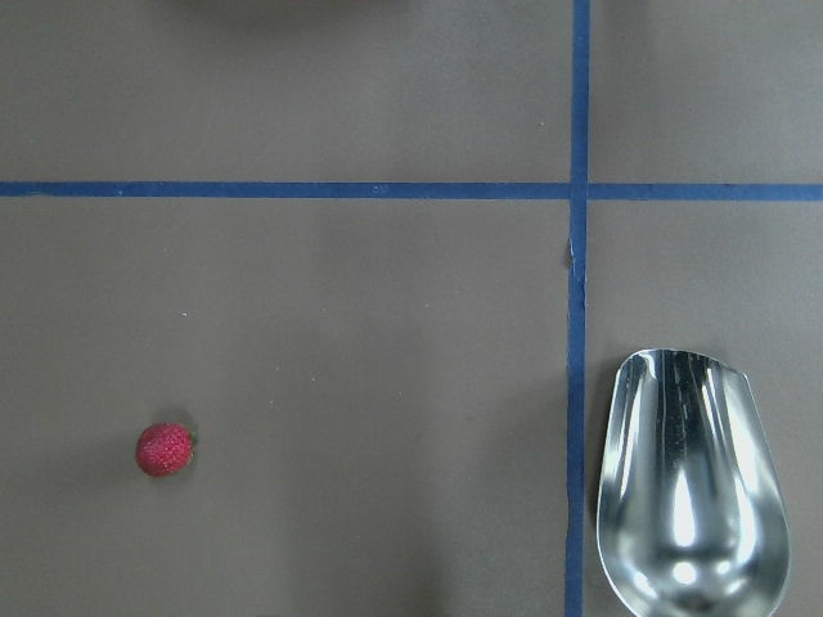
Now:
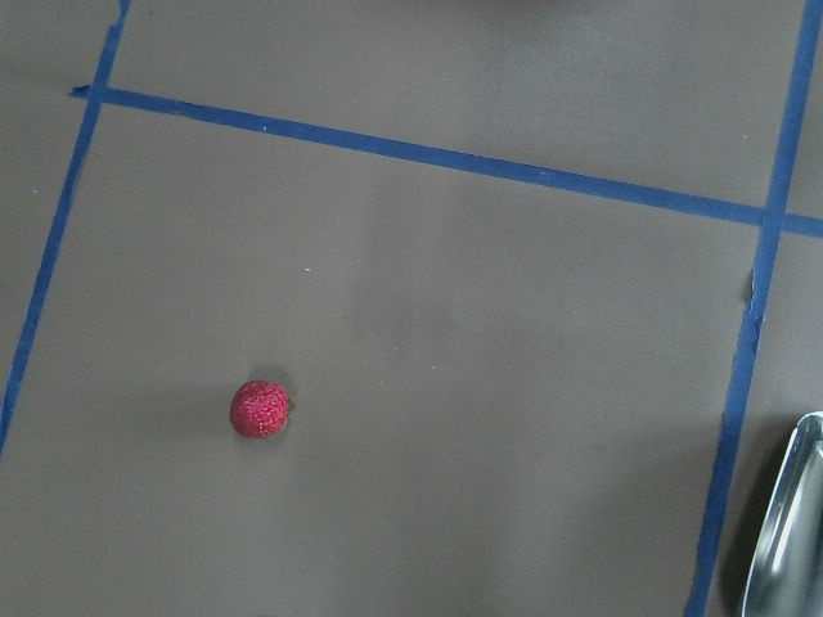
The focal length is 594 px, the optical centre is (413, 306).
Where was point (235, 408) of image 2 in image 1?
[138, 453]
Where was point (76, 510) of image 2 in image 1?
[18, 575]
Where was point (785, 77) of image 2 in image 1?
[567, 64]
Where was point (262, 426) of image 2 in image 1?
[167, 464]
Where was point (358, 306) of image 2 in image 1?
[237, 338]
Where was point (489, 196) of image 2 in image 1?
[334, 216]
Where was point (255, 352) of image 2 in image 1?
[152, 398]
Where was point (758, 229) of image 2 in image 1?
[567, 202]
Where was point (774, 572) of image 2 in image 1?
[624, 492]
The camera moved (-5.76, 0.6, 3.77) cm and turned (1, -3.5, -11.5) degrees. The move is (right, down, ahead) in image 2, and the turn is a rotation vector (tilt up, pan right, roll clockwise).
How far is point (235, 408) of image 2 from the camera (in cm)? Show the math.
Match in image 1: (138, 453)
Lens distortion: small
Corrected for the turn = (138, 453) rotated by (-1, 3.5, 11.5) degrees = (156, 407)
Parallax in x = 156 - 235 = -79 px
Pixels from centre = 156 - 413 = -257 px
Depth = (focal length · move right - pixels from centre · move ahead) / parallax = (594 · (-5.76) - (-257) · 3.77) / (-79) = (-3421.44 - (-968.89)) / (-79) = -2452.55 / (-79) = 31.0 cm
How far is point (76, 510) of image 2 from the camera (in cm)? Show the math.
Match in image 1: (18, 575)
Lens distortion: small
Corrected for the turn = (18, 575) rotated by (-1, 3.5, 11.5) degrees = (21, 498)
Parallax in x = 21 - 76 = -55 px
Pixels from centre = 21 - 413 = -392 px
Depth = (focal length · move right - pixels from centre · move ahead) / parallax = (594 · (-5.76) - (-392) · 3.77) / (-55) = (-3421.44 - (-1477.84)) / (-55) = -1943.6 / (-55) = 35.3 cm
